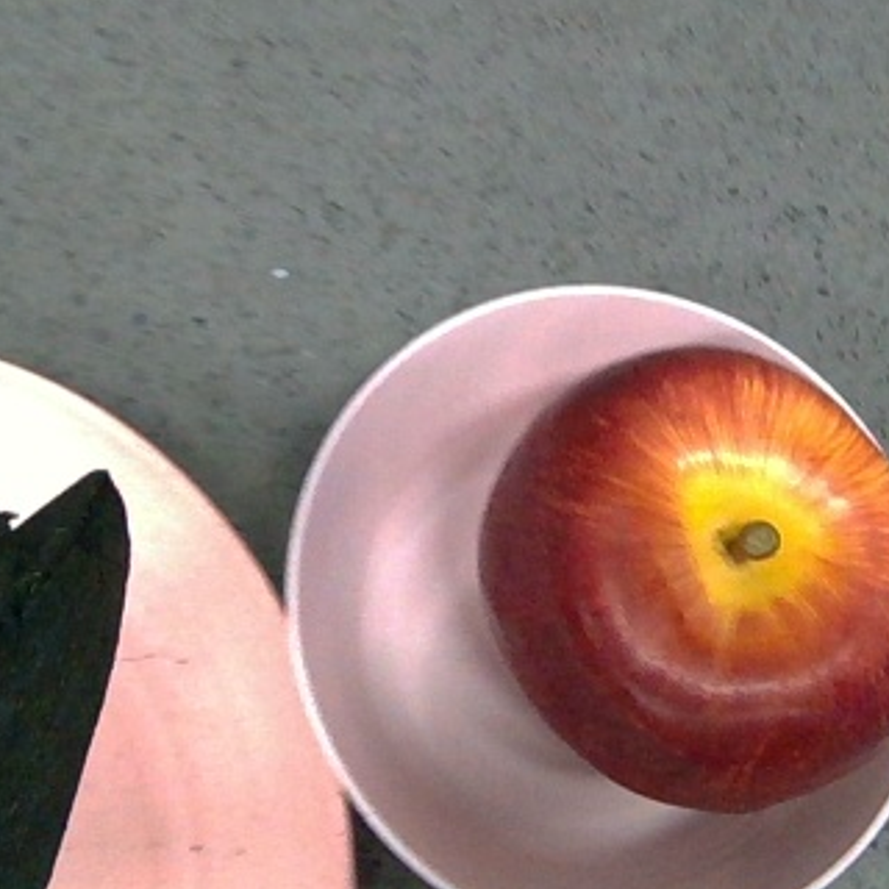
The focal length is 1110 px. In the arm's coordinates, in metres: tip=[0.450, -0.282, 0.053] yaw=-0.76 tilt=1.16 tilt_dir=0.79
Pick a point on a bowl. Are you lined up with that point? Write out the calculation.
Bowl: at (437, 745)
Going straight down, the gripper lands at: (482, 822)
Offset right in the image: about -0.010 m
Offset up in the image: about 0.014 m
Image right, in the arm's axes = (cos(yaw), sin(yaw)) = (cos(-0.76), sin(-0.76)) = (0.725, -0.689)
Image up, in the arm's axes = (-sin(yaw), cos(yaw)) = (0.689, 0.725)
Move = offset right * image right + offset up * image up = -0.010 * (0.725, -0.689) + 0.014 * (0.689, 0.725) = (0.002, 0.017) m
Goal = tip + move = (0.450, -0.282) + (0.002, 0.017) = (0.452, -0.265) m
Distance to move = sqrt(0.002^2 + 0.017^2) = 0.017 m
Lined up (within 0.02 m)? 0.017 < 0.02, so yes
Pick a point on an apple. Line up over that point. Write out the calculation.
Apple: at (709, 573)
Going straight down, the gripper lands at: (482, 822)
Offset right in the image: about 0.032 m
Offset up in the image: about 0.026 m
Image right, in the arm's axes = (cos(yaw), sin(yaw)) = (cos(-0.76), sin(-0.76)) = (0.725, -0.689)
Image up, in the arm's axes = (-sin(yaw), cos(yaw)) = (0.689, 0.725)
Move = offset right * image right + offset up * image up = 0.032 * (0.725, -0.689) + 0.026 * (0.689, 0.725) = (0.041, -0.003) m
Goal = tip + move = (0.450, -0.282) + (0.041, -0.003) = (0.491, -0.285) m
Distance to move = sqrt(0.041^2 + (-0.003)^2) = 0.041 m
Lined up already (within 0.02 m)? 0.041 >= 0.02, so no
